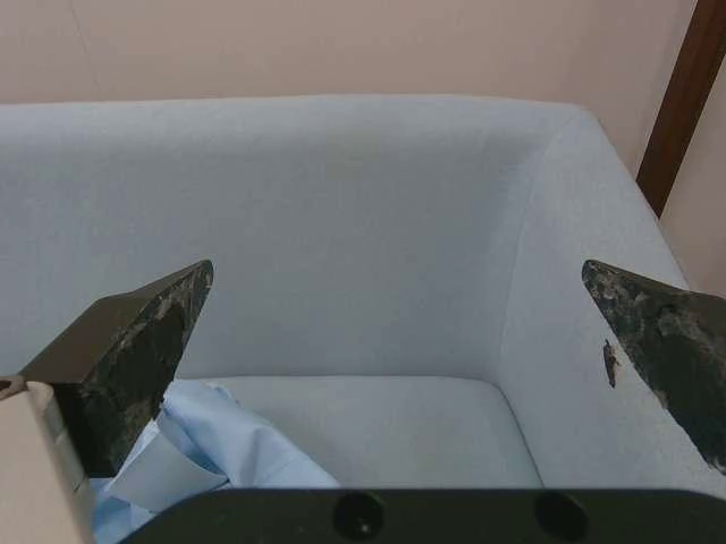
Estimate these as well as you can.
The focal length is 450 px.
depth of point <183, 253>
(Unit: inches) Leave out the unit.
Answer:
19.0
